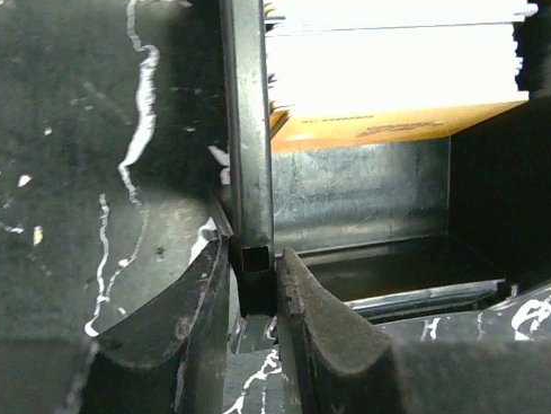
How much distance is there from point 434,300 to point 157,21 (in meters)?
0.151

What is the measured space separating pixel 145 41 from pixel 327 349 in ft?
0.498

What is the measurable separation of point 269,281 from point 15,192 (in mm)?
121

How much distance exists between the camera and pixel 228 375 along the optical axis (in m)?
0.245

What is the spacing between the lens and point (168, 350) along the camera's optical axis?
2.80 inches

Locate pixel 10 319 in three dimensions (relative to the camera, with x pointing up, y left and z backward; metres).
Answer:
(-0.049, 0.115, -0.208)

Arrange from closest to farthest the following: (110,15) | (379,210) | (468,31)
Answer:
1. (468,31)
2. (110,15)
3. (379,210)

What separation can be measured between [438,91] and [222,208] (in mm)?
94

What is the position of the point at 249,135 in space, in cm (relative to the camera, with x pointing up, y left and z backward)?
(1.8, 0.7, -12.4)

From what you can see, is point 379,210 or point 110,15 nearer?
point 110,15

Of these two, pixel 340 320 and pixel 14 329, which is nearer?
pixel 340 320

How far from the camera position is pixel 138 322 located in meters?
0.087

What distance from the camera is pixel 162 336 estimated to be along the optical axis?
0.079 m

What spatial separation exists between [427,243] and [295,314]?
14.9 cm

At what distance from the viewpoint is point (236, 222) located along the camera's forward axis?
13.0 centimetres

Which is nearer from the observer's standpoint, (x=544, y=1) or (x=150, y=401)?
(x=150, y=401)

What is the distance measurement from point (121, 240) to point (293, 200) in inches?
3.00

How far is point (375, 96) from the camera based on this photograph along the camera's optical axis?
152 millimetres

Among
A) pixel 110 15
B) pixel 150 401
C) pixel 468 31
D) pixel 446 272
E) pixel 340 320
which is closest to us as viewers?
pixel 150 401

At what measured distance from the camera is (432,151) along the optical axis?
221 mm

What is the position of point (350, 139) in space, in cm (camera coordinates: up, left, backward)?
(2.7, -3.0, -19.3)

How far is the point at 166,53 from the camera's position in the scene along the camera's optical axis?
0.188 m

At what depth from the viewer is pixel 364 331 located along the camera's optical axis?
0.272 ft
